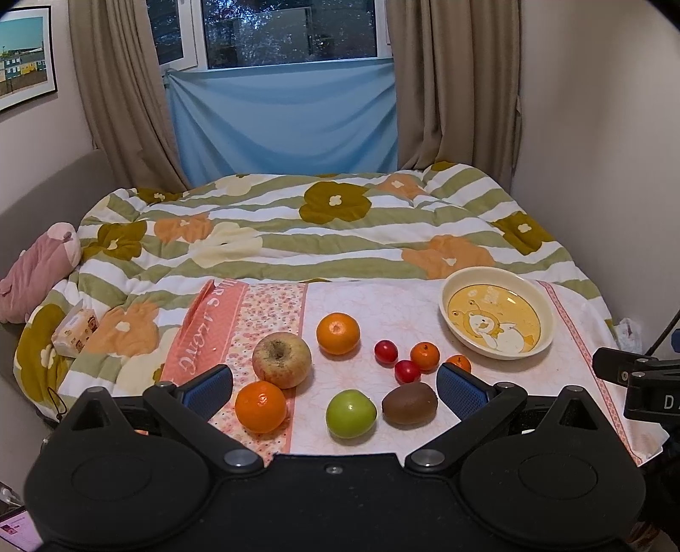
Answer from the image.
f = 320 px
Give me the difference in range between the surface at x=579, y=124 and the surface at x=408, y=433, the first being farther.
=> The gap is 0.471 meters.
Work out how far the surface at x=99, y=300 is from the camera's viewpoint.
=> The surface at x=99, y=300 sits about 0.778 meters away.
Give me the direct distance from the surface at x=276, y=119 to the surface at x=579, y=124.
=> They're about 1.387 meters apart.
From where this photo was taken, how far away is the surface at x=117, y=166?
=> About 1.292 meters from the camera.
